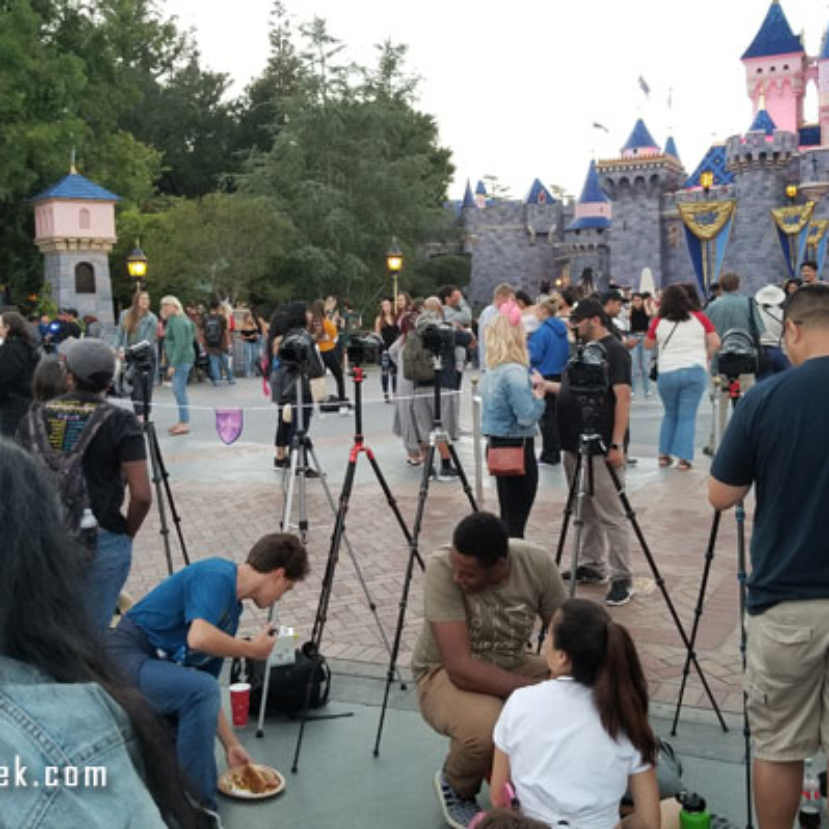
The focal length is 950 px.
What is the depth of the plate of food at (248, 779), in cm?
399.8
